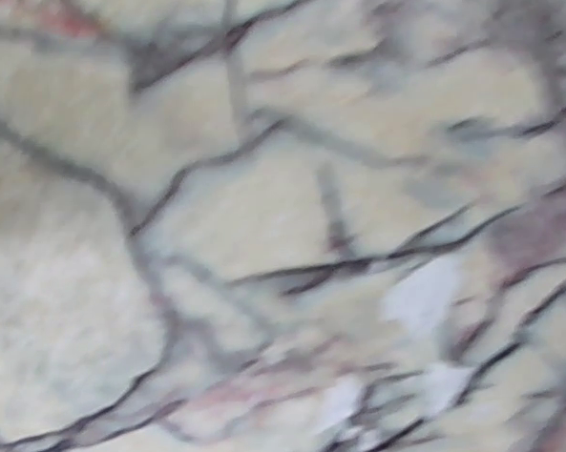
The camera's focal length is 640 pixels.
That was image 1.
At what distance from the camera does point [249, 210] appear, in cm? 19.3 cm
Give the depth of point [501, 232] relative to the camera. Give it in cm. 24.1 cm
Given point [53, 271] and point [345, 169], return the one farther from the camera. Point [345, 169]
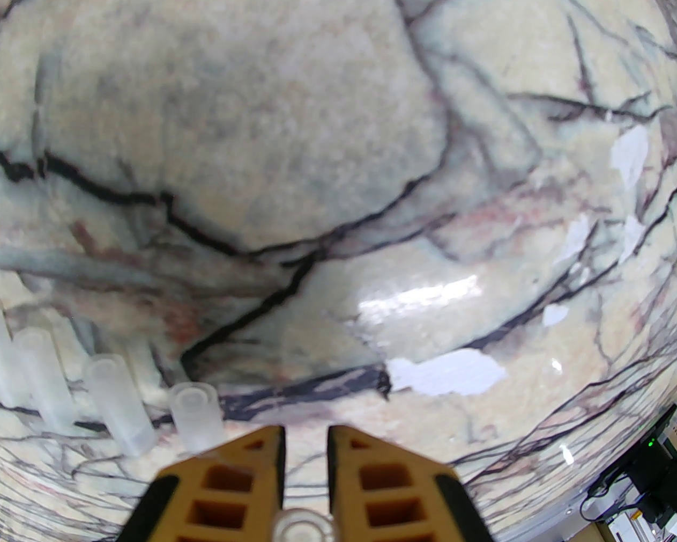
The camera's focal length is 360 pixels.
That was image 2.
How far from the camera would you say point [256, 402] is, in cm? 10.6 cm
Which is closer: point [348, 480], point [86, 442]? Point [348, 480]
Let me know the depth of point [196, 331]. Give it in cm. 9.2 cm
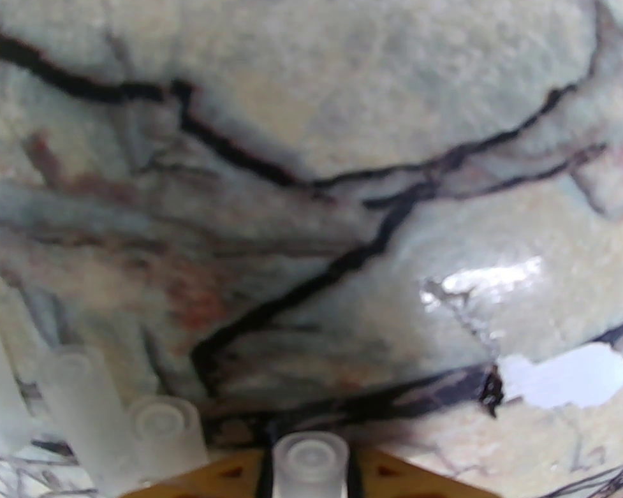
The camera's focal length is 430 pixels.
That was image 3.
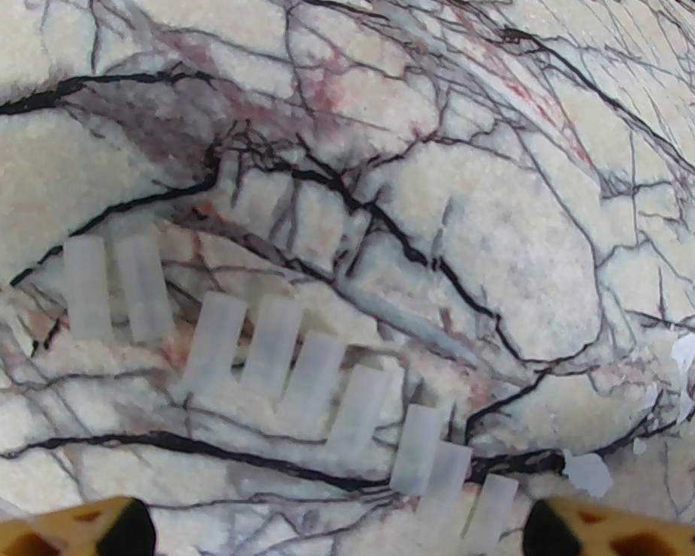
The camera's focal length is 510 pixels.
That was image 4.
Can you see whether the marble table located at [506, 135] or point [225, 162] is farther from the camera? The marble table located at [506, 135]
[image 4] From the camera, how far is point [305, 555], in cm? 17.7 cm
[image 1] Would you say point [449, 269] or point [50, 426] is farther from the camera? Point [449, 269]
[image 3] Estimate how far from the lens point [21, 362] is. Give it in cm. 7.7 cm
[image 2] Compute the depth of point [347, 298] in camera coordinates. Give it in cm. 9.6 cm
